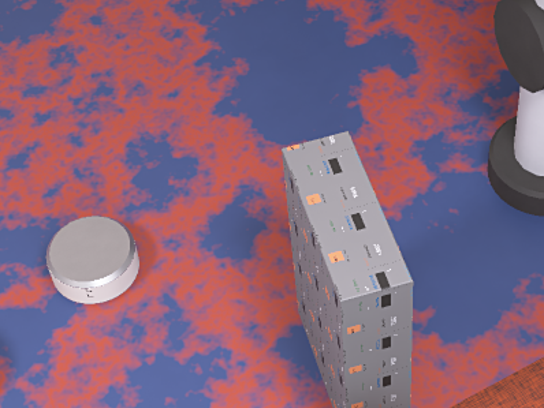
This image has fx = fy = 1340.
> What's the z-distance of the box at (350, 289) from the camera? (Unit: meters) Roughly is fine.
1.0
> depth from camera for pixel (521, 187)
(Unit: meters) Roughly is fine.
1.3
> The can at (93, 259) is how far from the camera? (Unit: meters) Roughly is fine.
1.3
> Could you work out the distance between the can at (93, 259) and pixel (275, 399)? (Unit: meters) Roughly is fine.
0.2
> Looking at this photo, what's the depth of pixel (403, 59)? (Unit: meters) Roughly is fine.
1.4
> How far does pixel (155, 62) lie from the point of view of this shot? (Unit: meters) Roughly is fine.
1.5
